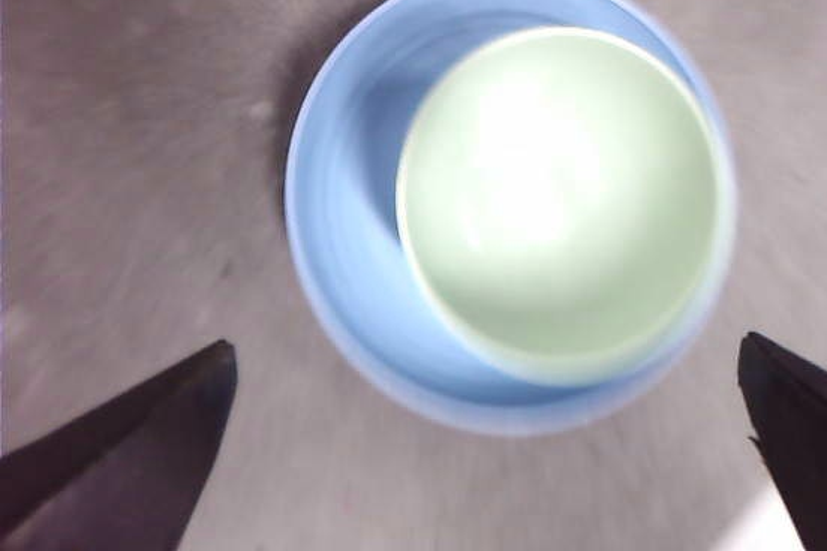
- What does the green bowl measure across?
- Roughly 13.4 cm.
- What depth does the camera see the green bowl at?
- Estimated at 32.2 cm.
- What's the distance to the blue plate from the camera position?
- The depth is 28.7 cm.
